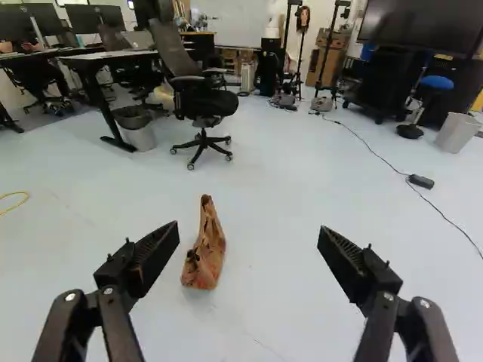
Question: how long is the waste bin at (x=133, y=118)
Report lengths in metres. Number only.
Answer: 0.50

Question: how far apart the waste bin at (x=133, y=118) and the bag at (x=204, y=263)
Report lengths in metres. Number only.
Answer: 1.61

